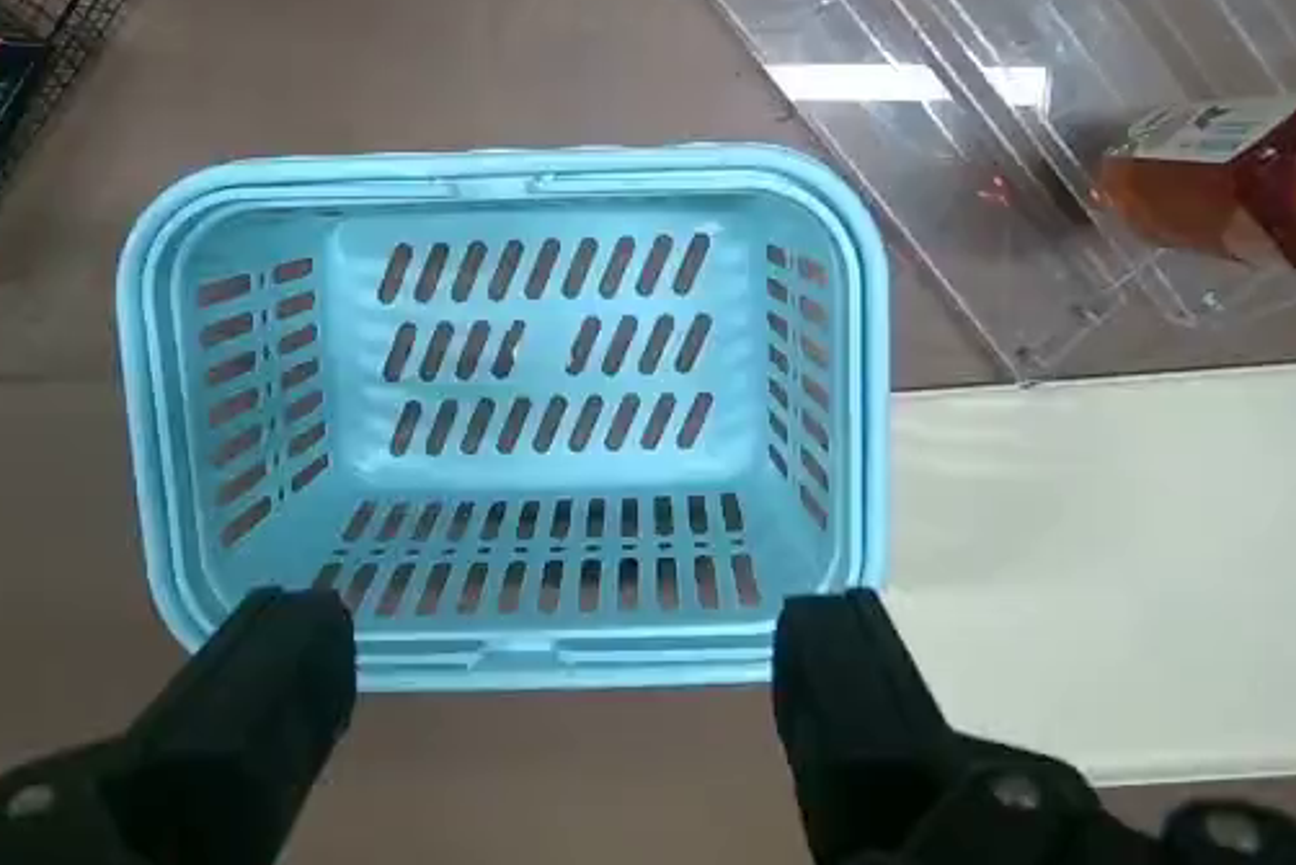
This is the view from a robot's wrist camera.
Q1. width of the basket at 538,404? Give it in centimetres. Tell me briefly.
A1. Probably around 31.6 centimetres.

